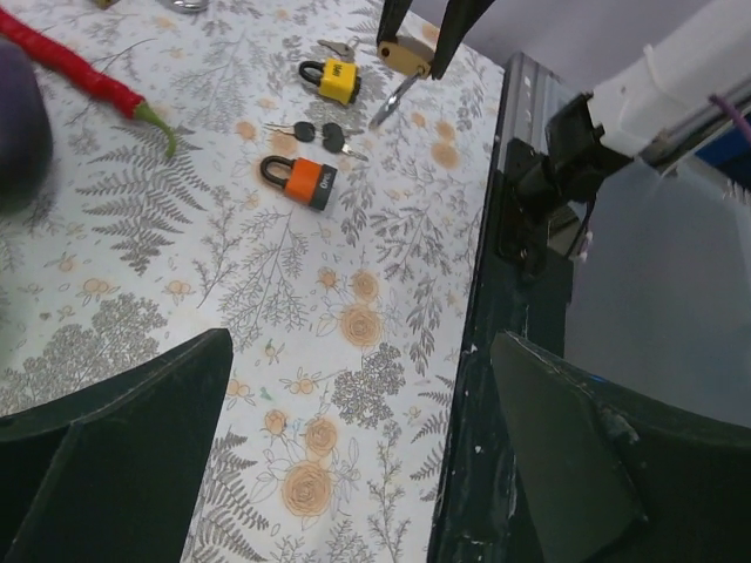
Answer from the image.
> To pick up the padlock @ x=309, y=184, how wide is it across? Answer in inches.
1.6 in
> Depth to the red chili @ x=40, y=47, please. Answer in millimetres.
392 mm
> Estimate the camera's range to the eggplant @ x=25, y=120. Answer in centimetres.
31.7 cm
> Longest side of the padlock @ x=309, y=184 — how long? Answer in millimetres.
70 mm
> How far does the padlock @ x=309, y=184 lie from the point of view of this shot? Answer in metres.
0.441 m
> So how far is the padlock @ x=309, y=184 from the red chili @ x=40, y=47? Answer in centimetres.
25.5 cm
